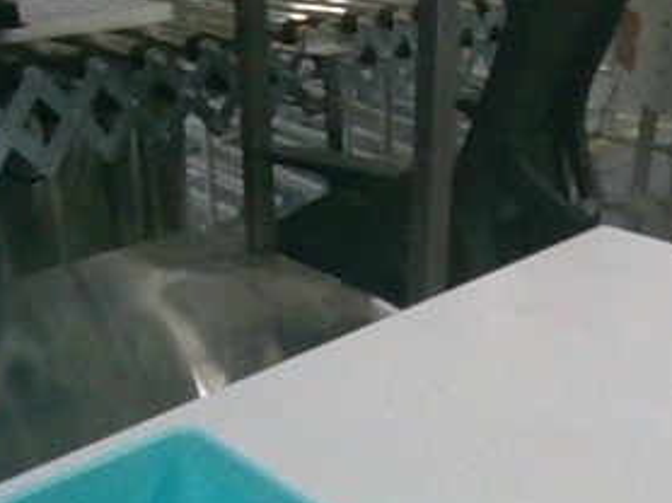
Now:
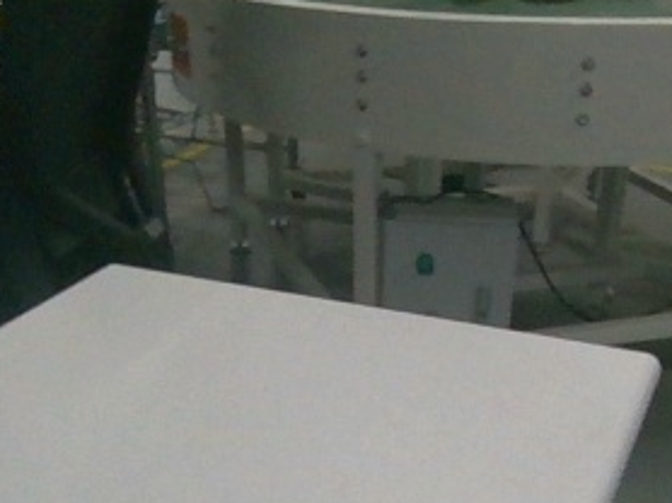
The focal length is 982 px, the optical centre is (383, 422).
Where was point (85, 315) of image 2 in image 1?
[586, 265]
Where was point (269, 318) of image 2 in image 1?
out of view
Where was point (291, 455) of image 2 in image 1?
out of view
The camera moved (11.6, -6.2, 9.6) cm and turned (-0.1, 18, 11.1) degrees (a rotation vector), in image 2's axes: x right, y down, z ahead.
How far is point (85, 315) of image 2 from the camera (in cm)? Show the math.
Match in image 1: (586, 265)
Lens distortion: small
With the camera's turn undone = (586, 265) rotated by (0.1, -18, -11.1) degrees = (242, 259)
Parallax in x = 242 - 85 = 157 px
Pixels from centre = 242 - 383 = -141 px
Depth = (focal length * move right - pixels from centre * move ahead) / parallax = (982 * 11.6 - (-141) * 9.6) / 157 = (11391.2 - (-1353.6)) / 157 = 12744.8 / 157 = 81.2 cm
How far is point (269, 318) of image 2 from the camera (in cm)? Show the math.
Match in image 1: out of view, so can't triangulate
Depth by eye ~ 79.7 cm
